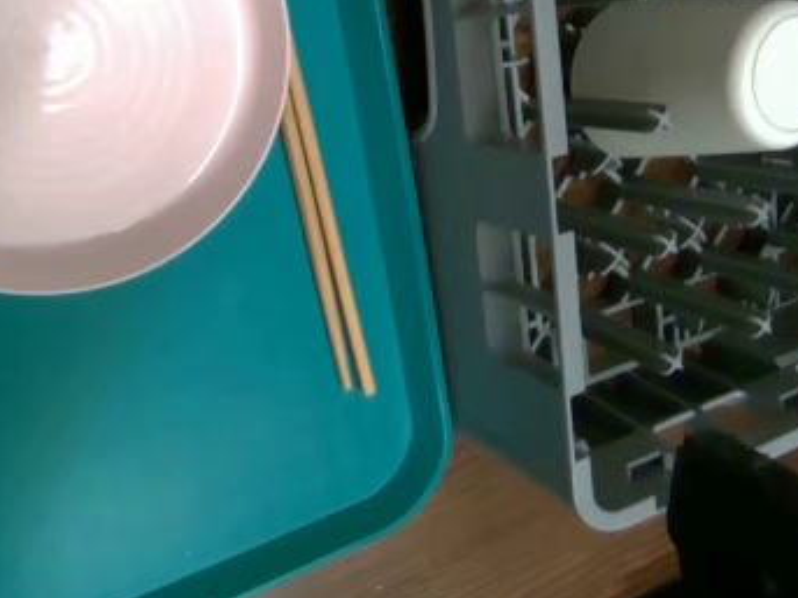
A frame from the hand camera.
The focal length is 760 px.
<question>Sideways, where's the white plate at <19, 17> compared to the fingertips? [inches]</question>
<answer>Something like 4.4in to the left.</answer>
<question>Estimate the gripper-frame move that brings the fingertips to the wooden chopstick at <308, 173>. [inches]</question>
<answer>Move 0.1in to the left, 2.8in down and 9.4in forward.</answer>
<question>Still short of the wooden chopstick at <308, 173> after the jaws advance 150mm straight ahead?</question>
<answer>Yes</answer>
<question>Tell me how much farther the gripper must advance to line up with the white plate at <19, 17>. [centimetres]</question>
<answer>It's 21.6cm.</answer>
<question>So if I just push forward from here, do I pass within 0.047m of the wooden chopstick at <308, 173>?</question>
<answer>No</answer>
